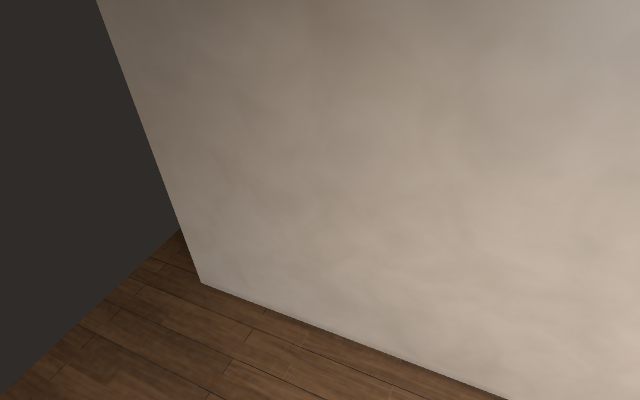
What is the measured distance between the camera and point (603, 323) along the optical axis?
5.358 ft

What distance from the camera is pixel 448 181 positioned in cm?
155.3

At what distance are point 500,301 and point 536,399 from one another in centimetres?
76.5

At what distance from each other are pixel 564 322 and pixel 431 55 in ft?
4.33

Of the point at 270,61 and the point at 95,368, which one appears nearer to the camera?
the point at 270,61

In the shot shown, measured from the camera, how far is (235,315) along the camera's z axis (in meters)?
2.77

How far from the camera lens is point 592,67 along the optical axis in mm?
1127

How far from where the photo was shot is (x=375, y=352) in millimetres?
2494

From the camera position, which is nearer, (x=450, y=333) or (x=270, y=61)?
(x=270, y=61)

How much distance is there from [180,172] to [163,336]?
1.20 m

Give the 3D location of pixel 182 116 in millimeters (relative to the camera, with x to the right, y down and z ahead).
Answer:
(-711, -432, 2001)

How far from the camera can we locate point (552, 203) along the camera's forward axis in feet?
4.66

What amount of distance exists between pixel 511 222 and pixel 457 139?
0.42 metres

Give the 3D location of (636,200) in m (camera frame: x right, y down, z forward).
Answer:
(1.055, 0.002, 1.289)

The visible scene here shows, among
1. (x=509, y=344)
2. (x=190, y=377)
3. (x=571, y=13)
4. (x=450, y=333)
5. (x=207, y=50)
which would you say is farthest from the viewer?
(x=190, y=377)

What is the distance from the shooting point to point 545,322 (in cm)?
176.6

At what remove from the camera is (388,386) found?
7.607ft

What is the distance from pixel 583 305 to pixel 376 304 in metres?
1.00

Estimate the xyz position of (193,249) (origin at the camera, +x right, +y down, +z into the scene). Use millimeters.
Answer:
(-906, 354, 2770)

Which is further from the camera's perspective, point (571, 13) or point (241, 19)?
point (241, 19)

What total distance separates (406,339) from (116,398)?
5.877ft

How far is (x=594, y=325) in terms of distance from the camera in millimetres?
1659

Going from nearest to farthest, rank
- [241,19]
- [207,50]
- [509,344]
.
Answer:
[241,19], [207,50], [509,344]
